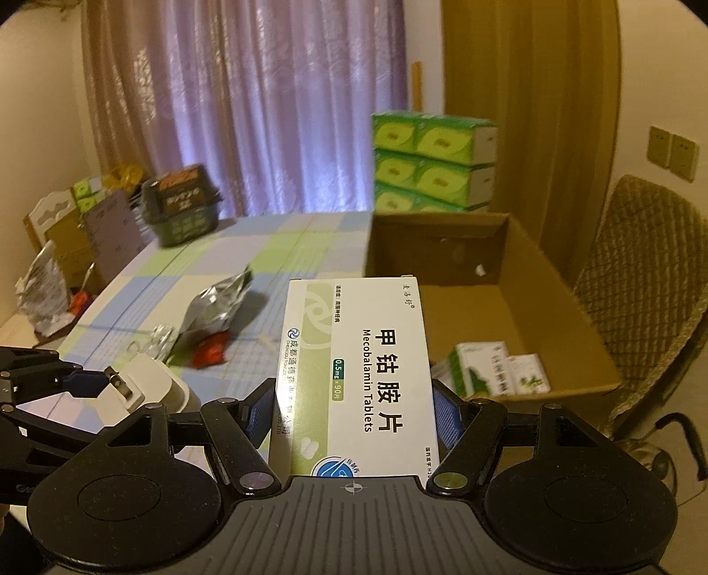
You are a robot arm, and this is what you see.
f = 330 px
Prompt: Need depth of pixel (546,445) from the camera. Answer in a sentence.
Response: Pixel (546,445) is at a depth of 0.063 m.

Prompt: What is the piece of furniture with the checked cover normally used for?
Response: It is a table, normally used for eating at or putting things on.

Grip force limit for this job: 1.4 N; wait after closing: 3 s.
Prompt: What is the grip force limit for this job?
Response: The grip force limit is 1.4 N.

Prompt: Which one's further back, pixel (106,406) or pixel (201,46)? Answer in a sentence.
Response: From the camera's viewpoint, the farther of pixel (106,406) and pixel (201,46) is pixel (201,46).

Prompt: Guess how far pixel (490,164) is from the lens. Answer in a sentence.
Response: From the lens, pixel (490,164) is about 0.549 m away.

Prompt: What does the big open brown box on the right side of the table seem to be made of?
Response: It seems to be made of cardboard.

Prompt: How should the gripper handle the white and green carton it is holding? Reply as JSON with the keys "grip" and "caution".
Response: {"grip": "hold it gently by its two opposite sides", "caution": "avoid squeezing hard, as the thin carton could be crushed"}

Prompt: Is the woven chair seen at (637,288) at less than 0.21 m from the camera? Answer yes or no.
Response: No.

